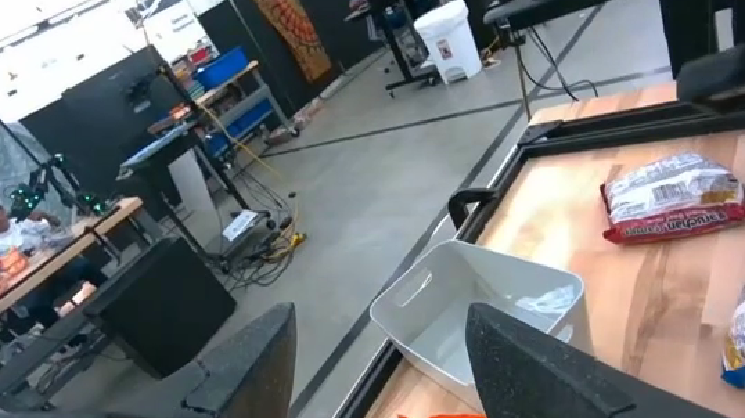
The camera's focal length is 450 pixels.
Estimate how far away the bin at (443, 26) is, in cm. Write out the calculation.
True span ≈ 43.2 cm
Opposite edges: (430, 54), (470, 34)
Span in the image = sqrt((470 - 430)^2 + (54 - 34)^2) = 45 px
Depth = focal length * true span / span in the image = 450 * 43.2 / 45 = 432.0 cm
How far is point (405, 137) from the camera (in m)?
3.93
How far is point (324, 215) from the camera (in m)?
3.44
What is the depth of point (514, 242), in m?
0.60
